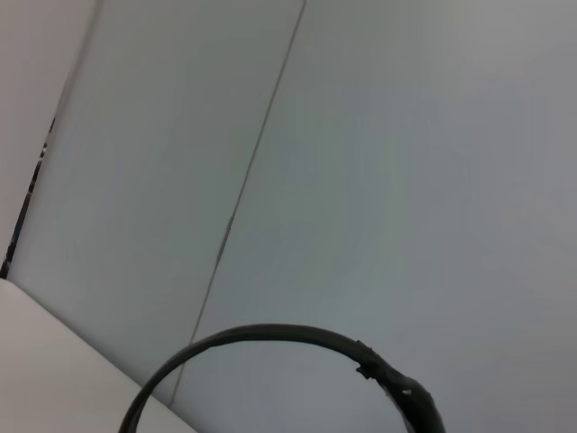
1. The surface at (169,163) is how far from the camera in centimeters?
Around 62.2cm.
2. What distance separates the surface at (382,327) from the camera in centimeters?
Roughly 43.7cm from the viewpoint.
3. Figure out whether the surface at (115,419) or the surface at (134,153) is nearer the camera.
The surface at (115,419) is nearer the lens.
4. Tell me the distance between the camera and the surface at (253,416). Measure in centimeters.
Roughly 49.8cm from the viewpoint.
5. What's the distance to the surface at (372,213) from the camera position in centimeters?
About 45.8cm from the camera.
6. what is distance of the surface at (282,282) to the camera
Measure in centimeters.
I'd estimate 50.3cm.
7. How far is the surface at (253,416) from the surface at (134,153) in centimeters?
About 34.3cm, straight-line.
